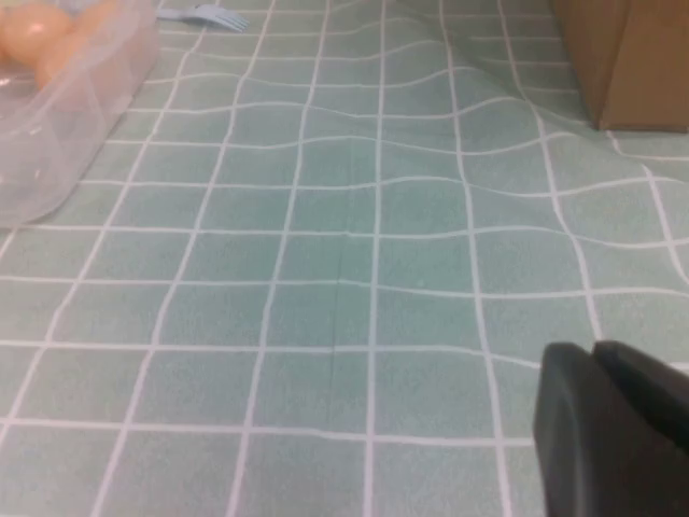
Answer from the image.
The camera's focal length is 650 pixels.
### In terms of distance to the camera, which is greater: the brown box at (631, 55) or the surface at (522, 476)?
The brown box at (631, 55) lies farther out.

